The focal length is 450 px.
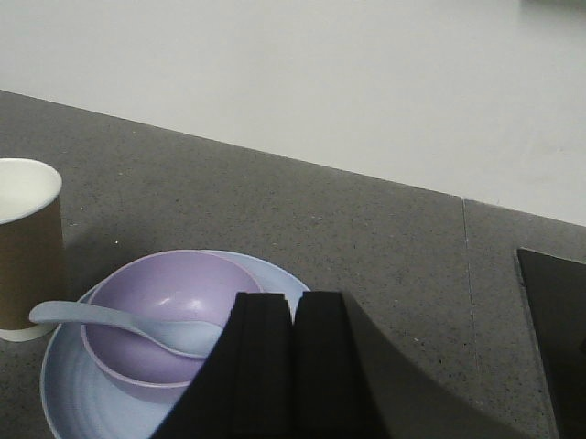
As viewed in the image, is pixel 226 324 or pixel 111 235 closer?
pixel 226 324

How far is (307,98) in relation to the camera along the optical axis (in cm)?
65.1

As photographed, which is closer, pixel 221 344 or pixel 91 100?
pixel 221 344

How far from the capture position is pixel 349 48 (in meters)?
0.603

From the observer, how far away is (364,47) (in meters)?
0.597

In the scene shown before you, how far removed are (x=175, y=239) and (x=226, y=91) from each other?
272 mm

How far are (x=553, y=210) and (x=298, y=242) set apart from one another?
1.237 feet

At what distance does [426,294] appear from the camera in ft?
1.584

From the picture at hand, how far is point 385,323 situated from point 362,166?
0.297 meters

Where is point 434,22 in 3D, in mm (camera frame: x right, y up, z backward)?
(171, 226, -563)

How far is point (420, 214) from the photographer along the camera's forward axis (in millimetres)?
611

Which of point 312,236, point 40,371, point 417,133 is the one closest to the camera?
point 40,371

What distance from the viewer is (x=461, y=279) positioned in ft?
1.681

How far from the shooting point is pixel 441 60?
581 mm

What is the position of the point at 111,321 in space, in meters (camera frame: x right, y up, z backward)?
(-0.132, -0.083, -0.330)

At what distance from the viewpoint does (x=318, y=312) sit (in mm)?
104

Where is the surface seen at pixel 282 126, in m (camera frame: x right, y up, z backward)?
(-0.018, 0.119, -0.683)

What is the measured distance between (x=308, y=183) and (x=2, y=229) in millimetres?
402

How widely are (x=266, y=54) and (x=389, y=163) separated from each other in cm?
23.4

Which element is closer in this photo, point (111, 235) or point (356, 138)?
point (111, 235)

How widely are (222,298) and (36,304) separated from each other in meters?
0.146

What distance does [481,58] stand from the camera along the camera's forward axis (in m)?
0.569

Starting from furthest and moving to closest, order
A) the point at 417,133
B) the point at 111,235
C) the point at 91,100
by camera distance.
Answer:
the point at 91,100
the point at 417,133
the point at 111,235
